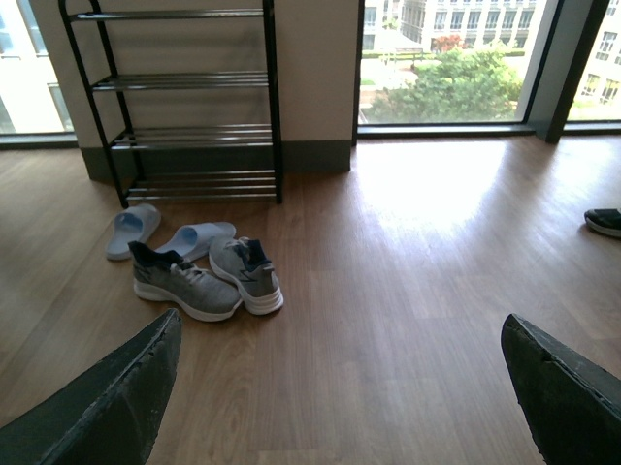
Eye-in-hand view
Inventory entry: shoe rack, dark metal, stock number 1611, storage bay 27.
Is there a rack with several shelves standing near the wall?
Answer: Yes, a rack with several shelves stands near the wall.
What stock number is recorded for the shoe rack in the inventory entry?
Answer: The recorded stock number is 1611.
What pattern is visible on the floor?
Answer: Wood-grain planks
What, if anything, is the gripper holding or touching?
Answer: The gripper is not holding or touching any object.
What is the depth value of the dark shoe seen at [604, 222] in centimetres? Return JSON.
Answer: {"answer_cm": 109.4}
